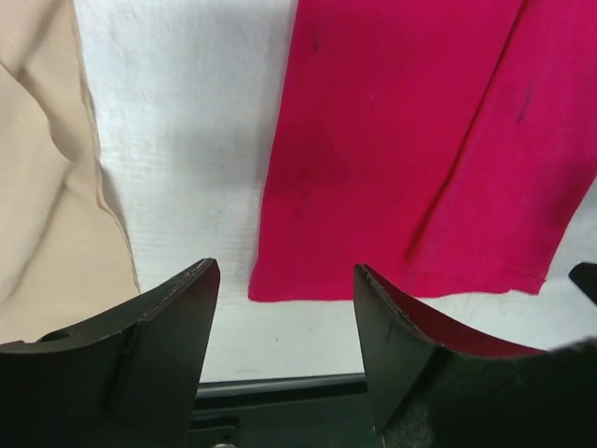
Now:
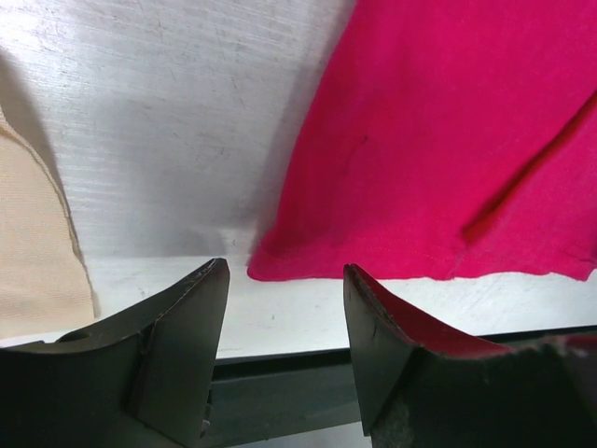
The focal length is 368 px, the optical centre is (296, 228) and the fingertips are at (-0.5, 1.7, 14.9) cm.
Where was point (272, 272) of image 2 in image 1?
[264, 293]
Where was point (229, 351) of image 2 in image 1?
[247, 372]
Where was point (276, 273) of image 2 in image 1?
[267, 295]
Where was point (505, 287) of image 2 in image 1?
[479, 309]
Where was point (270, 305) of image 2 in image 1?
[273, 327]
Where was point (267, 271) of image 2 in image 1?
[260, 292]
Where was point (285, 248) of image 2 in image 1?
[271, 273]
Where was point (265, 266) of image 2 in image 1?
[259, 288]
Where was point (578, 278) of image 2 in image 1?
[531, 292]
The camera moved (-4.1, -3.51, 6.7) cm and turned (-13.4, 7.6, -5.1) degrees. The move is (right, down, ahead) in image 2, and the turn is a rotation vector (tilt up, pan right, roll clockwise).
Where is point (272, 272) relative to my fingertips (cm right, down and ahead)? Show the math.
Same point in image 1: (264, 293)
Lens distortion: small
Without the rotation = (264, 293) rotated by (13.4, -7.6, 5.1) degrees = (213, 201)
Disparity in y = 201 - 272 = -71 px
Pixels from centre = 201 - 228 = -27 px
Depth = (focal length * move down - pixels from centre * move ahead) / disparity = (368 * (-3.51) - (-27) * 6.7) / (-71) = (-1291.68 - (-180.9)) / (-71) = -1110.78 / (-71) = 15.6 cm
Right of the camera = (x - centre x) * depth / focal length = (272 - 296) * 15.6 / 368 = -1.0 cm
Down from the camera = (y - centre y) * depth / focal length = (272 - 228) * 15.6 / 368 = 1.9 cm
From the fingertips = (right, down, depth) - fingertips = (-1.0, 1.9, 15.6) - (-0.5, 1.7, 14.9) = (-0.5, 0.2, 0.7) cm
Would the fingertips close on that exact spot? yes
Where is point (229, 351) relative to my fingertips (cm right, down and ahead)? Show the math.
Same point in image 1: (247, 372)
Lens distortion: small
Without the rotation = (247, 372) rotated by (13.4, -7.6, 5.1) degrees = (192, 275)
Disparity in y = 275 - 351 = -76 px
Pixels from centre = 275 - 228 = 47 px
Depth = (focal length * move down - pixels from centre * move ahead) / disparity = (368 * (-3.51) - 47 * 6.7) / (-76) = (-1291.68 - 314.9) / (-76) = -1606.58 / (-76) = 21.1 cm
Right of the camera = (x - centre x) * depth / focal length = (229 - 296) * 21.1 / 368 = -3.8 cm
Down from the camera = (y - centre y) * depth / focal length = (351 - 228) * 21.1 / 368 = 7.1 cm
From the fingertips = (right, down, depth) - fingertips = (-3.8, 7.1, 21.1) - (-0.5, 1.7, 14.9) = (-3.3, 5.4, 6.2) cm
Would the fingertips close on that exact spot? no
